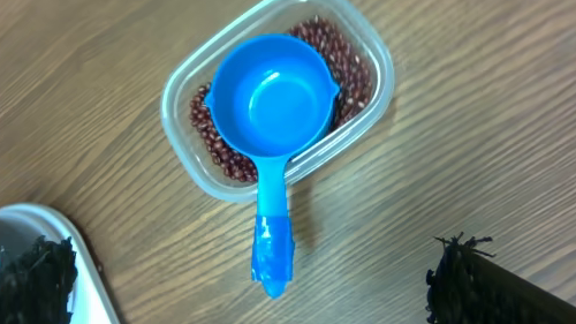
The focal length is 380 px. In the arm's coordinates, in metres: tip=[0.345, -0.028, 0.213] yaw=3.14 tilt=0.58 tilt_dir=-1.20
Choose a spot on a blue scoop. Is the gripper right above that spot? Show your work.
Blue scoop: pixel (273, 106)
Going straight down, the gripper lands at: (322, 200)
Offset right in the image ≈ -0.036 m
Offset up in the image ≈ 0.076 m
Image right, in the arm's axes = (cos(yaw), sin(yaw)) = (cos(3.14), sin(3.14)) = (-1.000, 0.002)
Image up, in the arm's axes = (-sin(yaw), cos(yaw)) = (-0.002, -1.000)
Move = offset right * image right + offset up * image up = -0.036 * (-1.000, 0.002) + 0.076 * (-0.002, -1.000) = (0.036, -0.076) m
New position = tip + move = (0.345, -0.028) + (0.036, -0.076) = (0.381, -0.104) m
Distance to move = sqrt(0.036^2 + (-0.076)^2) = 0.084 m
Lined up (within 0.02 m)? 0.084 >= 0.02, so no
